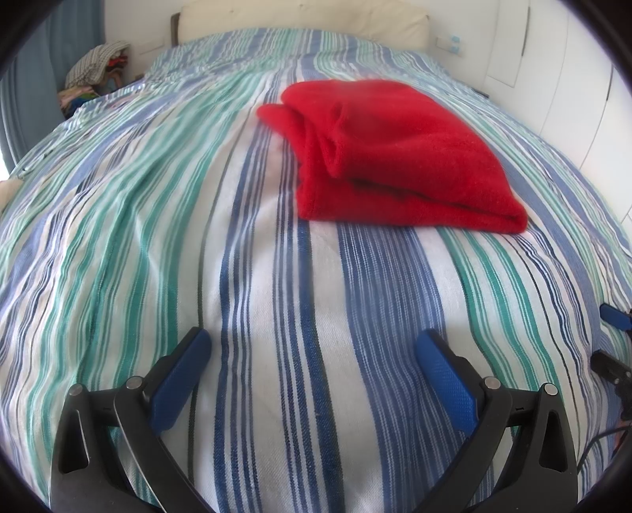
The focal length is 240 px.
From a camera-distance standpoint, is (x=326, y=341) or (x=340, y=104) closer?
(x=326, y=341)

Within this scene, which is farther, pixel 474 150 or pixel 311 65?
pixel 311 65

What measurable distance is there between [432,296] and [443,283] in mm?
11

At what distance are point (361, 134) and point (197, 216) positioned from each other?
10.3cm

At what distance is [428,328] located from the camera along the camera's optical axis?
0.094m

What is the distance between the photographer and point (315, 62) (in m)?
0.697

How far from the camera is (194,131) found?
0.654 ft

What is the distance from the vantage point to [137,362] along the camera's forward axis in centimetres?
7.4

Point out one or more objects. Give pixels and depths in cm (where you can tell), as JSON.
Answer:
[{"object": "cream headboard", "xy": [304, 17]}, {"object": "red garment", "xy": [399, 157], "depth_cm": 11.2}, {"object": "striped bedspread", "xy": [157, 236], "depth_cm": 11.5}]

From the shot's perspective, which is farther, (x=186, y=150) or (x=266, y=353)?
(x=186, y=150)

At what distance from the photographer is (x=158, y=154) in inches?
6.75

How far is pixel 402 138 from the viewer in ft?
0.430

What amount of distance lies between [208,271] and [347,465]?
3.86 inches

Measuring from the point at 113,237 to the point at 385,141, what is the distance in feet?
0.567

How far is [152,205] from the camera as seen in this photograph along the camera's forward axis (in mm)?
129

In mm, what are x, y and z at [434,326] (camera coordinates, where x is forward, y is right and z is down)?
(95, 54, 29)

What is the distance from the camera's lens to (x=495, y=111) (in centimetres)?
44.8

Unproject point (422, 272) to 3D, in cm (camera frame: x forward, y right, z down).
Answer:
(11.2, 5.5, 0.6)
